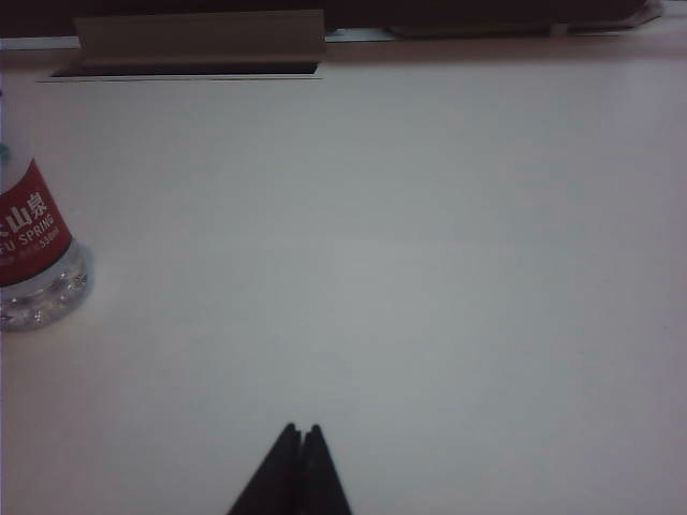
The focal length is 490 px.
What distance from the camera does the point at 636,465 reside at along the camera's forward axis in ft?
0.673

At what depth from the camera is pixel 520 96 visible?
52.3 centimetres

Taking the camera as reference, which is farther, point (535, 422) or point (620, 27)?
point (620, 27)

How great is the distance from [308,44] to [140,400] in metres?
0.570

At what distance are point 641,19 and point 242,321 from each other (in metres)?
0.725

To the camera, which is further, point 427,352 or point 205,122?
point 205,122

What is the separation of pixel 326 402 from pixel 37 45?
856 mm

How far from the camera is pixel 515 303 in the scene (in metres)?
0.283

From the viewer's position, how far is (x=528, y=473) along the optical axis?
0.205m

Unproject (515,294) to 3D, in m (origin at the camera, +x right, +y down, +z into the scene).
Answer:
(0.098, 0.023, 0.288)

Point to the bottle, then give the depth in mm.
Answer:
(32, 251), 266 mm

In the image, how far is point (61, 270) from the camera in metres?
0.288

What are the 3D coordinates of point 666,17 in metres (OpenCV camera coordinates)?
(0.469, -0.354, 0.721)

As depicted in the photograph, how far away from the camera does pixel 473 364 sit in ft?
0.820

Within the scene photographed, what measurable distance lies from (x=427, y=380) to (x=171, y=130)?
1.295ft

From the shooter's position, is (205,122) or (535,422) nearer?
(535,422)

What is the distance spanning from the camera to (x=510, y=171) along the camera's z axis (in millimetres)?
401

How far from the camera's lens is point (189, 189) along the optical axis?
1.340 feet
